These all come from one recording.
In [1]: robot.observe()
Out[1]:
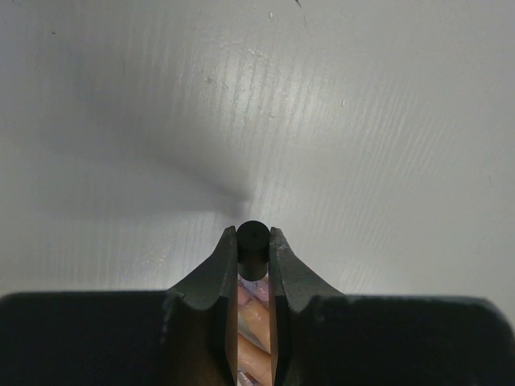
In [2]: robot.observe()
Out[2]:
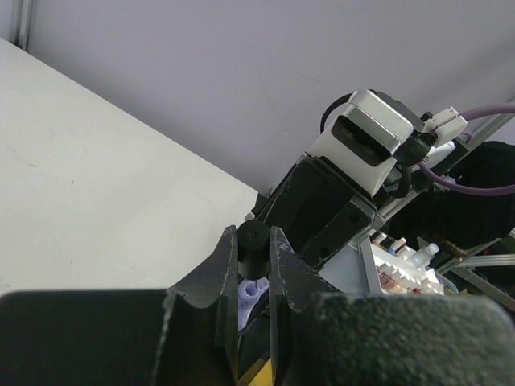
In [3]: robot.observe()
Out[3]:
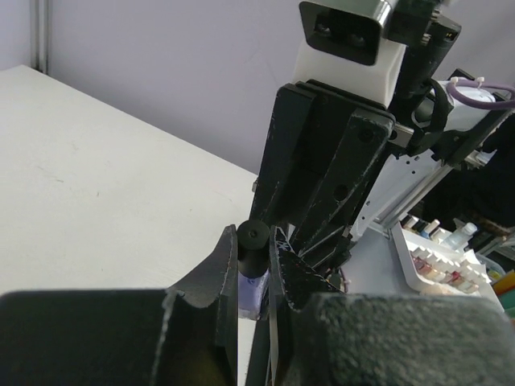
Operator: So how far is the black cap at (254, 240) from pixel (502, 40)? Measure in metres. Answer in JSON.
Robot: {"result_m": 0.767}
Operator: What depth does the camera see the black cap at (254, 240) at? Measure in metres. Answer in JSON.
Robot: {"result_m": 0.130}
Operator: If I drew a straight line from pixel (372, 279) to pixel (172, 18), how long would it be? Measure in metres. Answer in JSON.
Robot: {"result_m": 0.739}
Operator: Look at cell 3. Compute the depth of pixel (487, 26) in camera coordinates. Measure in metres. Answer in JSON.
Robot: {"result_m": 0.610}
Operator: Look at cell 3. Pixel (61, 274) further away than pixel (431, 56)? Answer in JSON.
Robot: {"result": true}
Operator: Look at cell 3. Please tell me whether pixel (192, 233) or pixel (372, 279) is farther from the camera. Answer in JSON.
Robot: {"result": "pixel (372, 279)"}
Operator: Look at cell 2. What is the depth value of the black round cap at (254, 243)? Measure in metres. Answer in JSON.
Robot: {"result_m": 0.129}
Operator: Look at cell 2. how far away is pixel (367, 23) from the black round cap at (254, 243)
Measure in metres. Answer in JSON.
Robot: {"result_m": 0.675}
